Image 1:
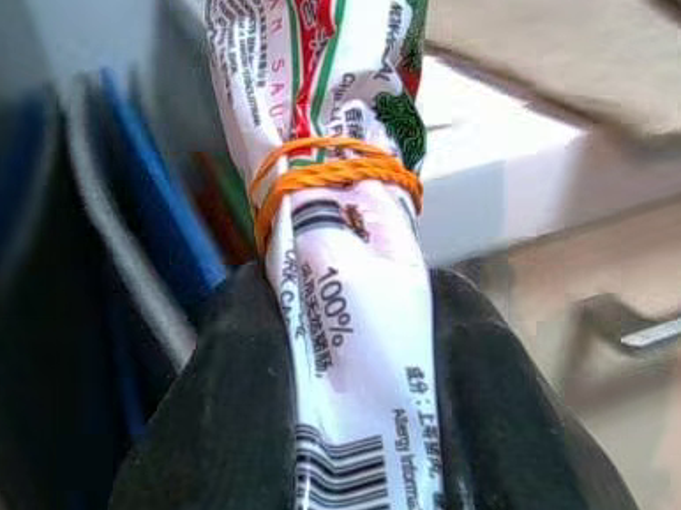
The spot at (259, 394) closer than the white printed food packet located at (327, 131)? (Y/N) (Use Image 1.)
Y
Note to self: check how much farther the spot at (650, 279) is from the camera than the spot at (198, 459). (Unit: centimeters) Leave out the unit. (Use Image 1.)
25.8
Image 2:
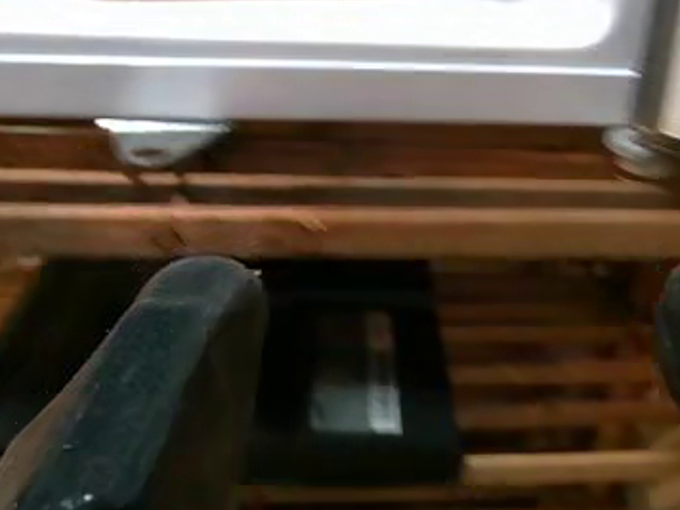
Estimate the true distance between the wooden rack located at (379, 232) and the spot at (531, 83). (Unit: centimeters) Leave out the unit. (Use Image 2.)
9.9
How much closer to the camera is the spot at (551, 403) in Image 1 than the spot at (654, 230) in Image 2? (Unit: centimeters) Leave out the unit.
19.0
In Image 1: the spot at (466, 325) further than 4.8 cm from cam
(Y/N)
Y
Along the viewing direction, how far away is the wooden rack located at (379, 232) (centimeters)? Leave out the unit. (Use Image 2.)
25.4
